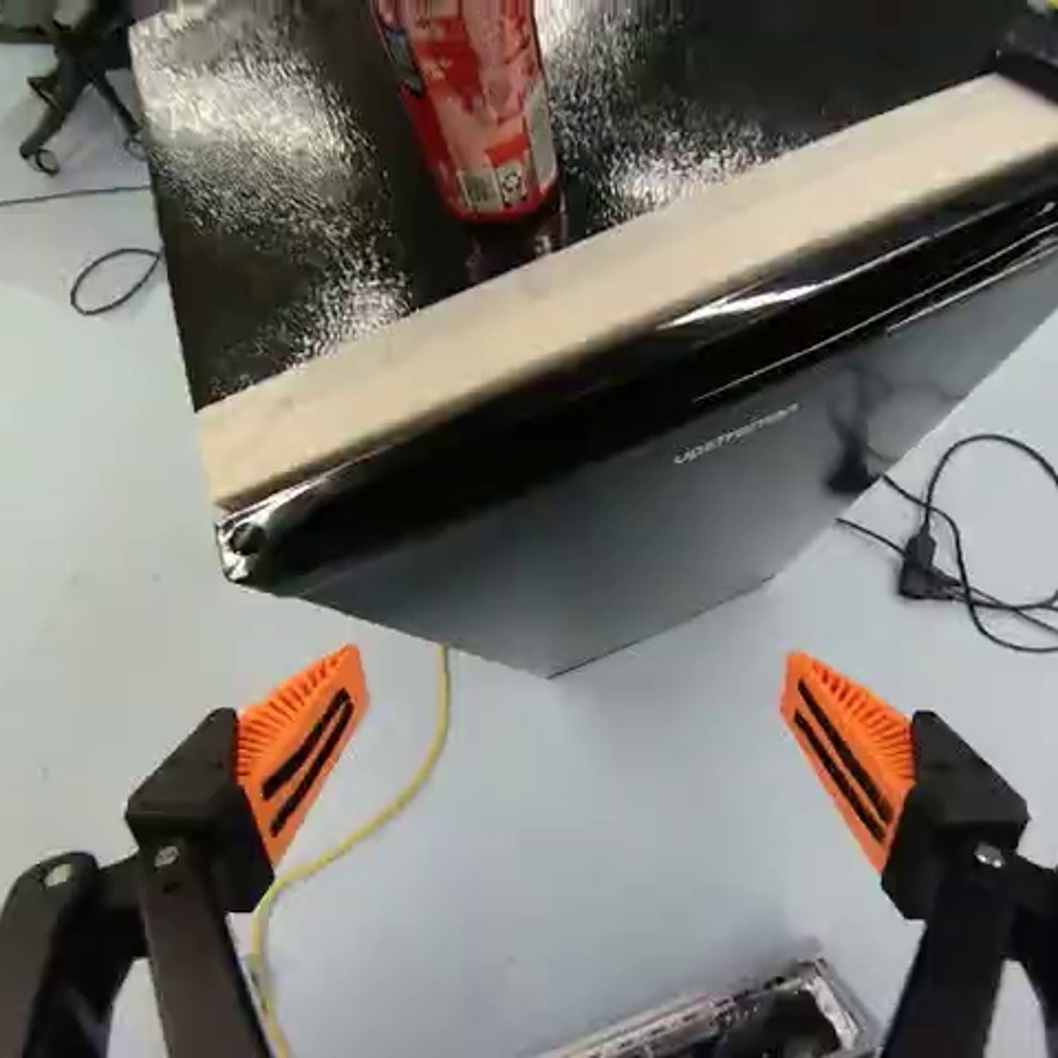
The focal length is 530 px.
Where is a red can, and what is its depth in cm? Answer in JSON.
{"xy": [466, 56], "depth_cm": 18.8}
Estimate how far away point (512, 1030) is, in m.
0.82
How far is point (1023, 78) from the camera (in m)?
0.24
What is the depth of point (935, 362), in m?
0.29
